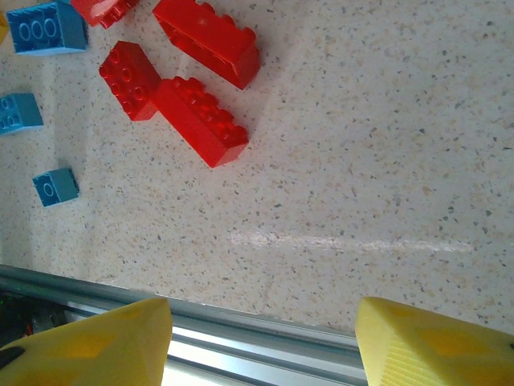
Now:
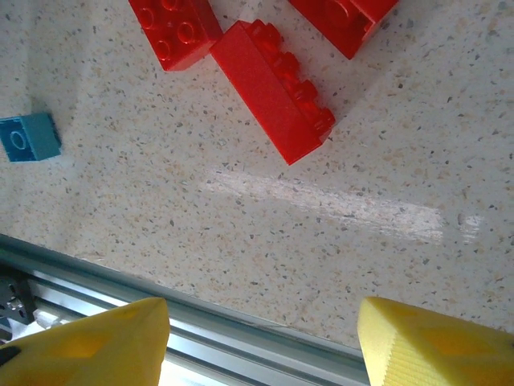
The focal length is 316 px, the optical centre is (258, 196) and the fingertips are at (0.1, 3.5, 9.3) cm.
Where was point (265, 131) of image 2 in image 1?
[193, 148]
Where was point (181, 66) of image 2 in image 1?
[141, 116]
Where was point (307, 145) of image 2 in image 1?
[222, 153]
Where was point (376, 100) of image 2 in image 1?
[271, 114]
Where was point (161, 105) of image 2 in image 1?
[139, 147]
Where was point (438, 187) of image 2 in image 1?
[331, 169]
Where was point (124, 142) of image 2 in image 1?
[119, 179]
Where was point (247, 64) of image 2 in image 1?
[174, 106]
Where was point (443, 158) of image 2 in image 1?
[327, 147]
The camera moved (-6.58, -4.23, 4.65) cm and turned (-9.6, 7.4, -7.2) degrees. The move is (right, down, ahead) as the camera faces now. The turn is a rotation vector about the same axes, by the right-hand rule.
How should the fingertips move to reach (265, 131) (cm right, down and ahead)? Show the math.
In image 1: (193, 148)
Lens distortion: small
Corrected for the turn = (193, 148) rotated by (9.6, -7.4, 7.2) degrees = (156, 78)
Disparity in x = 156 - 265 = -109 px
Pixels from centre = 156 - 258 = -102 px
Depth = (focal length × move right - pixels from centre × move ahead) / disparity = (316 × (-6.58) - (-102) × 4.65) / (-109) = (-2079.28 - (-474.3)) / (-109) = -1604.98 / (-109) = 14.7 cm
Right of the camera = (x - centre x) × depth / focal length = (265 - 258) × 14.7 / 316 = 0.3 cm
Down from the camera = (y - centre y) × depth / focal length = (131 - 196) × 14.7 / 316 = -3.0 cm
Offset = (right, down, depth) - fingertips = (0.3, -3.0, 14.7) - (0.1, 3.5, 9.3) = (0.2, -6.5, 5.4) cm
Would the fingertips close on that exact spot? no
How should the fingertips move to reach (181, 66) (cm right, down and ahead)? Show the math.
In image 1: (141, 116)
Lens distortion: small
Corrected for the turn = (141, 116) rotated by (9.6, -7.4, 7.2) degrees = (99, 31)
Disparity in x = 99 - 181 = -82 px
Pixels from centre = 99 - 258 = -159 px
Depth = (focal length × move right - pixels from centre × move ahead) / disparity = (316 × (-6.58) - (-159) × 4.65) / (-82) = (-2079.28 - (-739.35)) / (-82) = -1339.93 / (-82) = 16.3 cm
Right of the camera = (x - centre x) × depth / focal length = (181 - 258) × 16.3 / 316 = -4.0 cm
Down from the camera = (y - centre y) × depth / focal length = (66 - 196) × 16.3 / 316 = -6.7 cm
Offset = (right, down, depth) - fingertips = (-4.0, -6.7, 16.3) - (0.1, 3.5, 9.3) = (-4.1, -10.2, 7.0) cm
Would the fingertips close on that exact spot? no
